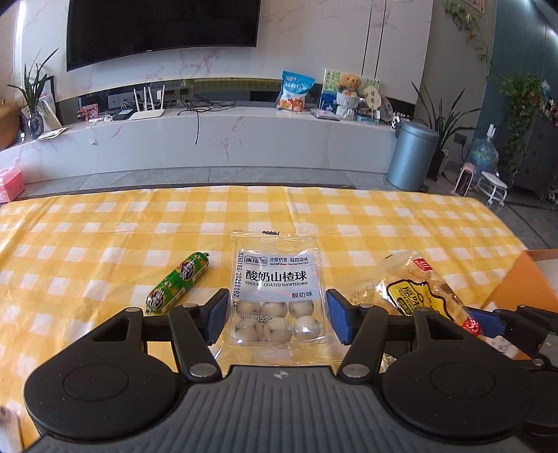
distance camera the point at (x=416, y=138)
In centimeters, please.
Roughly 123.9 cm from the viewpoint.

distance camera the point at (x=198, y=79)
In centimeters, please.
About 129.0 cm from the camera.

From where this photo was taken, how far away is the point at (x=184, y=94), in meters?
Around 1.324 m.

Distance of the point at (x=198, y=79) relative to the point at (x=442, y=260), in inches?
Just about 60.4 in.

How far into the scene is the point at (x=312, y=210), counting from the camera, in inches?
Somewhere near 15.2 in.

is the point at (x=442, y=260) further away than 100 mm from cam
Yes.

